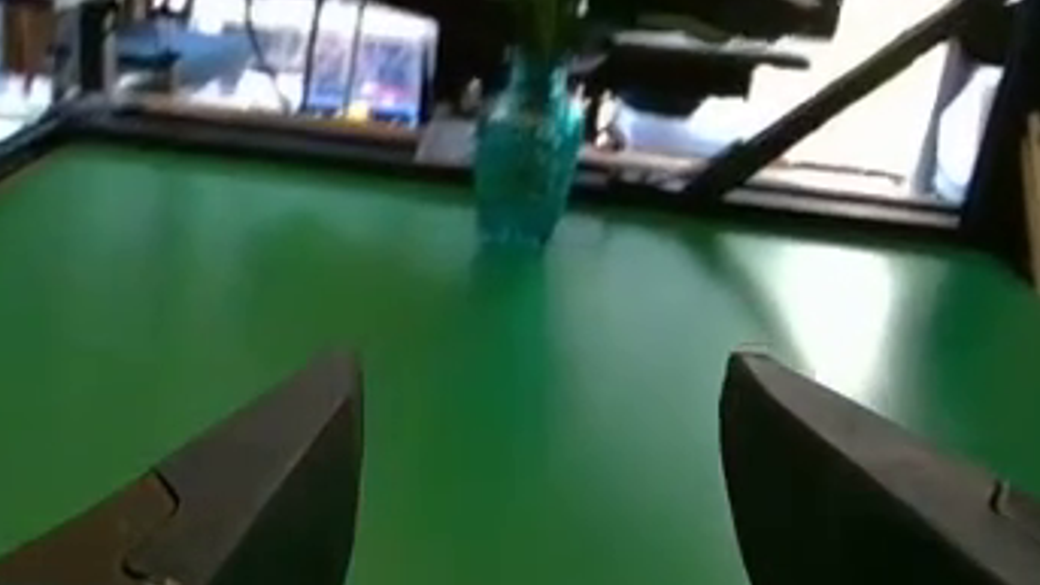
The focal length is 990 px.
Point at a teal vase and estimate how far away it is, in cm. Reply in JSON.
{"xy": [529, 122], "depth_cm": 62.4}
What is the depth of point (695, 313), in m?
0.589
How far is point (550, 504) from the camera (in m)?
0.397
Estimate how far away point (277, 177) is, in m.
0.740
